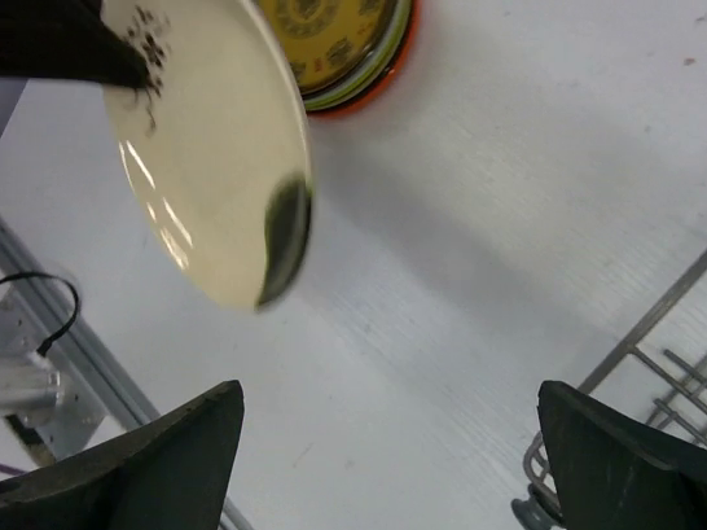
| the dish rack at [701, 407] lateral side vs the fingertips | right |
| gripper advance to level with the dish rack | 8 cm |
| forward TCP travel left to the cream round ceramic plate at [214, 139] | 14 cm |
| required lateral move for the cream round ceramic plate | left |
